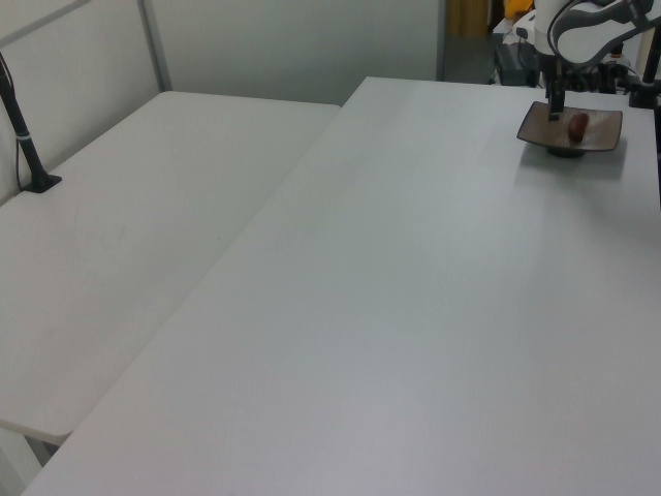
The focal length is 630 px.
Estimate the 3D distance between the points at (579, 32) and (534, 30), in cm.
18.1
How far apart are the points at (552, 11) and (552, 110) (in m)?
0.224
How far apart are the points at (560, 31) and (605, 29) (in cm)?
7.8
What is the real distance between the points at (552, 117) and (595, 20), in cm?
33.7
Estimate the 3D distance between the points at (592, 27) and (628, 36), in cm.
5.8
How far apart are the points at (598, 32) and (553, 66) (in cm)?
21.7
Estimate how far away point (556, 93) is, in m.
1.277
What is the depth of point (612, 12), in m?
1.011
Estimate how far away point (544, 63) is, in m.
1.264
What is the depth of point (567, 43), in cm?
108.1
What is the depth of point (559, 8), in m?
1.144
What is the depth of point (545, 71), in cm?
127.8
